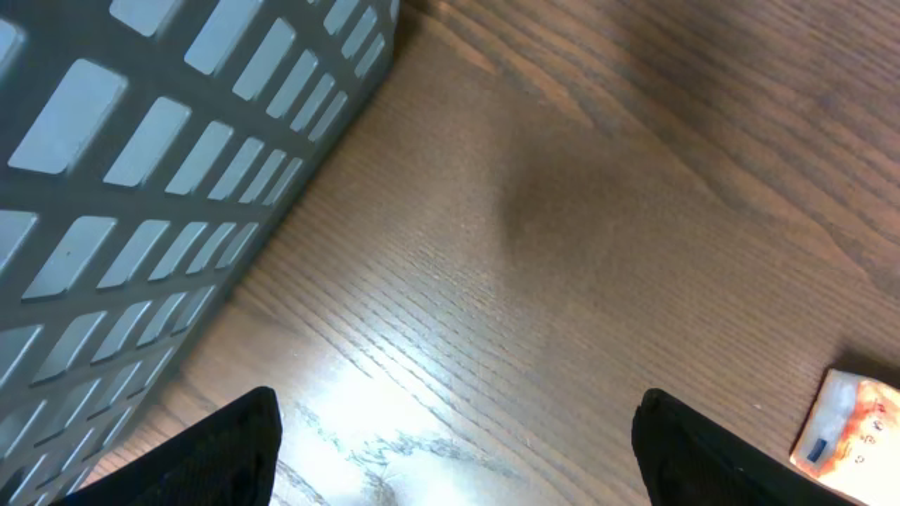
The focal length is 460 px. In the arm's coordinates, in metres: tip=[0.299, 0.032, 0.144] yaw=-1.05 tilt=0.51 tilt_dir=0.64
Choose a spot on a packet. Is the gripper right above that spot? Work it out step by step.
Packet: at (845, 454)
Going straight down, the gripper lands at: (470, 328)
Gap right in the image ~ 0.181 m
Gap up in the image ~ -0.056 m
Image right, in the arm's axes = (cos(yaw), sin(yaw)) = (cos(-1.05), sin(-1.05)) = (0.498, -0.867)
Image up, in the arm's axes = (-sin(yaw), cos(yaw)) = (0.867, 0.498)
Move = gap right * image right + gap up * image up = 0.181 * (0.498, -0.867) + (-0.056) * (0.867, 0.498) = (0.042, -0.185) m
Goal = tip + move = (0.299, 0.032) + (0.042, -0.185) = (0.341, -0.153) m
Length of the move = sqrt(0.042**2 + (-0.185)**2) = 0.190 m
Lined up (within 0.02 m)? 0.190 >= 0.02, so no
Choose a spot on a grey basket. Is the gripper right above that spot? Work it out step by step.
Grey basket: at (183, 103)
Going straight down, the gripper lands at: (470, 328)
Gap right in the image ~ -0.071 m
Gap up in the image ~ 0.074 m
Image right, in the arm's axes = (cos(yaw), sin(yaw)) = (cos(-1.05), sin(-1.05)) = (0.498, -0.867)
Image up, in the arm's axes = (-sin(yaw), cos(yaw)) = (0.867, 0.498)
Move = gap right * image right + gap up * image up = -0.071 * (0.498, -0.867) + 0.074 * (0.867, 0.498) = (0.029, 0.098) m
Goal = tip + move = (0.299, 0.032) + (0.029, 0.098) = (0.328, 0.130) m
Length of the move = sqrt(0.029**2 + 0.098**2) = 0.102 m
Lined up (within 0.02 m)? 0.102 >= 0.02, so no
